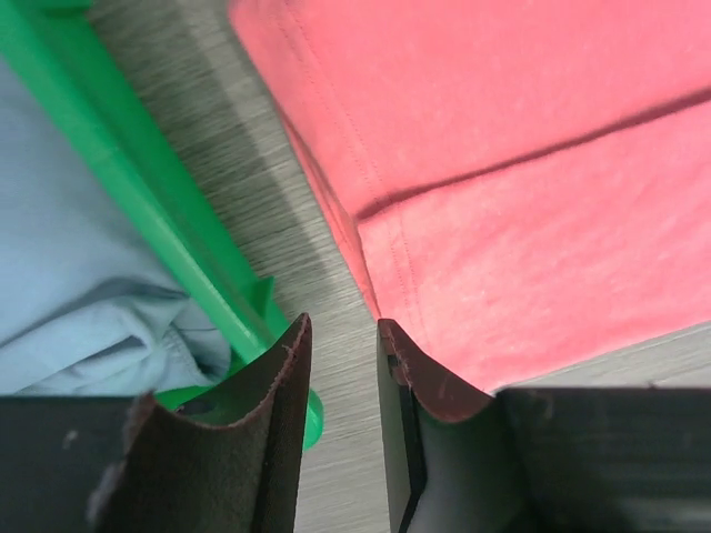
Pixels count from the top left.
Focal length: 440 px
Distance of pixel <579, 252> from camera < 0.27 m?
Yes.

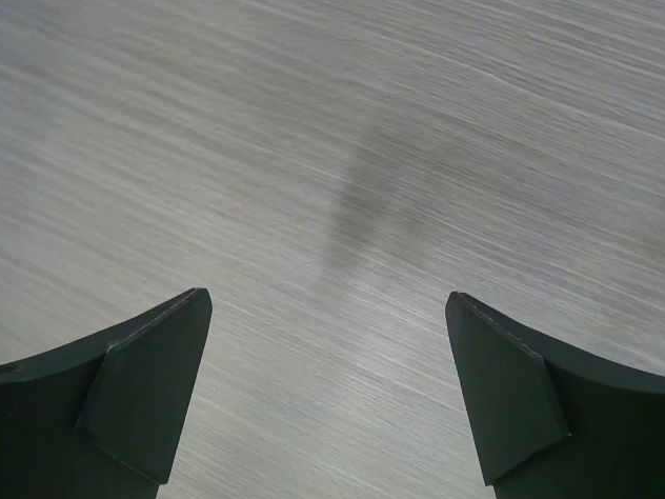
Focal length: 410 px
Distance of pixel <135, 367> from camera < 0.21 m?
Yes.

